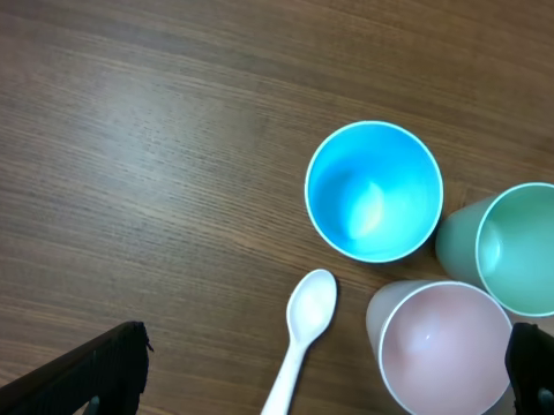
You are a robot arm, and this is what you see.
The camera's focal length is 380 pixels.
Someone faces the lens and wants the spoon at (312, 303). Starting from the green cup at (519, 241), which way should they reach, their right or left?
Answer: Right.
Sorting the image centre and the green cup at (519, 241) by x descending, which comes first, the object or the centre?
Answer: The object.
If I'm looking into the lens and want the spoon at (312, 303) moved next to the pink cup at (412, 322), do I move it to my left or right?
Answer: Left.
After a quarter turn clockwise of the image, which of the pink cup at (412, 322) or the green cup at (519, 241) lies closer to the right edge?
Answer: The green cup.
